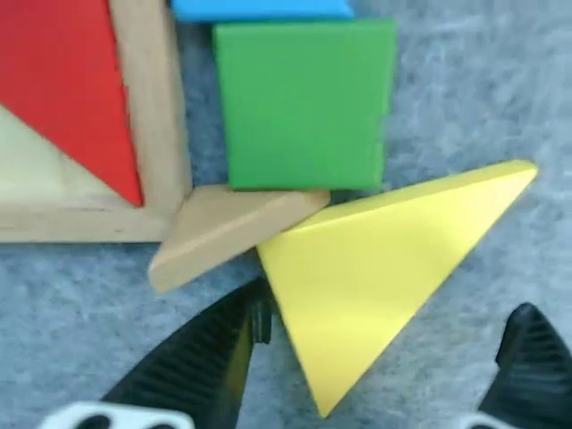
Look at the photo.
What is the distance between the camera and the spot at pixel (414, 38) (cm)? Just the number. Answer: 8.7
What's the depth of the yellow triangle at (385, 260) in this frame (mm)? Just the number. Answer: 98
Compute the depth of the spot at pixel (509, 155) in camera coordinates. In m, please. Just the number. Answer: 0.099
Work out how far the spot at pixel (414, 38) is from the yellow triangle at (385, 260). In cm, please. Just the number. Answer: 5.0
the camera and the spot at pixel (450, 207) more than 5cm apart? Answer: yes
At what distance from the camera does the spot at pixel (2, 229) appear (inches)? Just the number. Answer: 3.8
